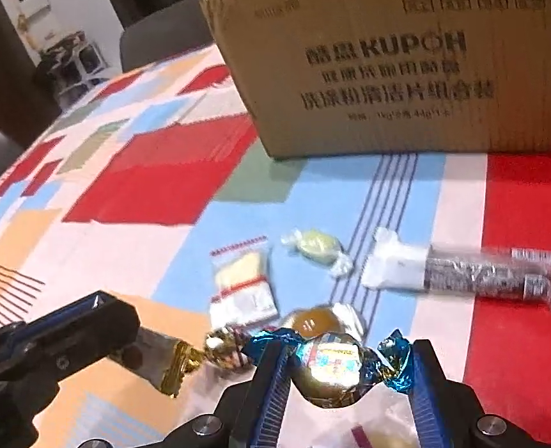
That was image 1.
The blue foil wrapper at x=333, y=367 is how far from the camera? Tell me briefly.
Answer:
Roughly 11.1cm from the viewpoint.
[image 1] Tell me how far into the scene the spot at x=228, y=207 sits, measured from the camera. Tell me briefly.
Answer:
Estimated at 31.7cm.
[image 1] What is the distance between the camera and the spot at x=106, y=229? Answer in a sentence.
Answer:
It's about 38.2cm away.
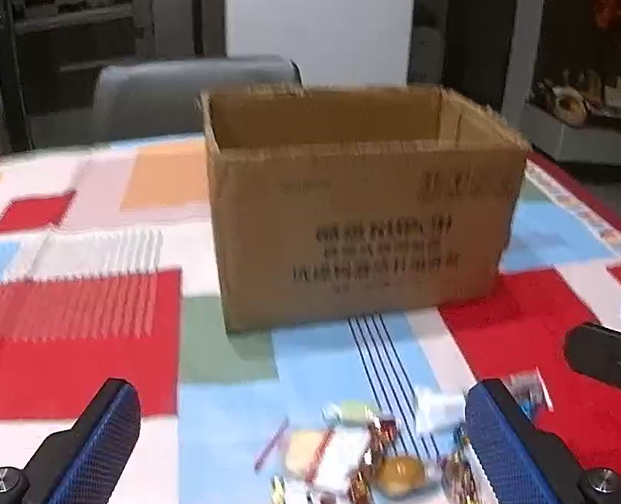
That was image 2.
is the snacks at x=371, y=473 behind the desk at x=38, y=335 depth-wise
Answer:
No
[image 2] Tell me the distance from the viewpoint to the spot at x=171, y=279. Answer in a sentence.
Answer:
It's 42.1cm away.
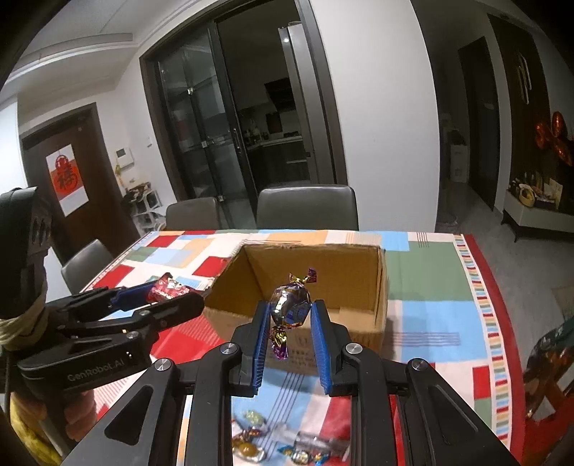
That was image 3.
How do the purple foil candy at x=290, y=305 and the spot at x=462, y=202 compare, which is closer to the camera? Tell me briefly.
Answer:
Looks like the purple foil candy at x=290, y=305.
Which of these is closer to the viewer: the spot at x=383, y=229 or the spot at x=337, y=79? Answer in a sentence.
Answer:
It looks like the spot at x=337, y=79 is nearer.
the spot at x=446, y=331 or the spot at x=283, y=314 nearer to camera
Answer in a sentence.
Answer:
The nearer one is the spot at x=283, y=314.
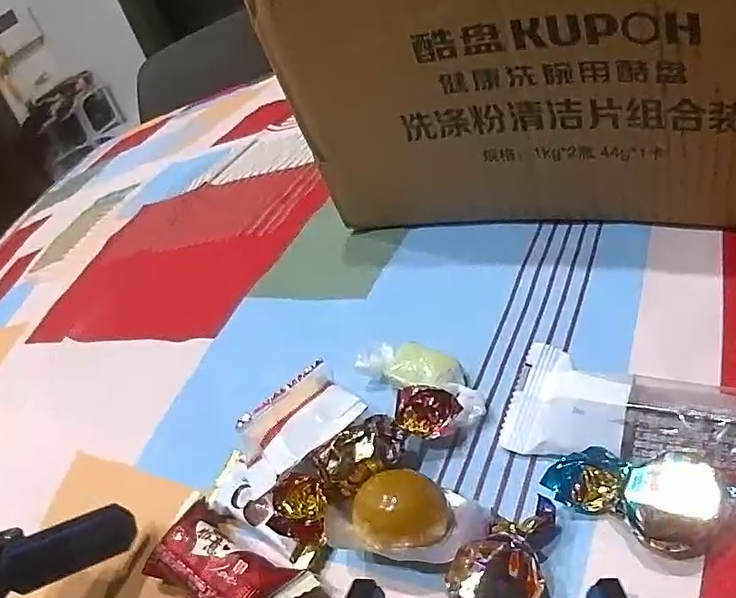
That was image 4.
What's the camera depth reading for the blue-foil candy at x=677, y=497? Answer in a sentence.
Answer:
The blue-foil candy at x=677, y=497 sits about 11.0cm away.
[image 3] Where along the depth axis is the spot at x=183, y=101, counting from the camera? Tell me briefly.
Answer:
Around 141.5cm.
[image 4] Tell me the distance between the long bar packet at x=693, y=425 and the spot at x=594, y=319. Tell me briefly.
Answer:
Around 6.6cm, point to point.
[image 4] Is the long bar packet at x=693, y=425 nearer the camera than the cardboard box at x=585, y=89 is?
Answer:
Yes
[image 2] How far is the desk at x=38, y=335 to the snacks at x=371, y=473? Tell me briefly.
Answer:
28.7cm
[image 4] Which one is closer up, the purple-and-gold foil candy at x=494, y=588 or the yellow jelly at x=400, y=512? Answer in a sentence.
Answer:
The closer one is the purple-and-gold foil candy.
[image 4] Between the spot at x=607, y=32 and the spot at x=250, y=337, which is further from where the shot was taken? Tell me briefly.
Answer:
The spot at x=250, y=337, I'd say.
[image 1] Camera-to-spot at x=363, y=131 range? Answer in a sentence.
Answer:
It's about 27.8cm away.
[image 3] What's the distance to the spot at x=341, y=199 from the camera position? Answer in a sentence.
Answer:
That's 68.3cm.
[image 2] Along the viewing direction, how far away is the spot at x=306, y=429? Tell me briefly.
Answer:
Close to 28.5cm.
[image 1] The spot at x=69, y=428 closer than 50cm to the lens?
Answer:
Yes
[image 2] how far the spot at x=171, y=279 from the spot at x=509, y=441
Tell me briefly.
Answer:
roughly 37.5cm
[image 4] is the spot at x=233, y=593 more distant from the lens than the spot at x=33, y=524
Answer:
No
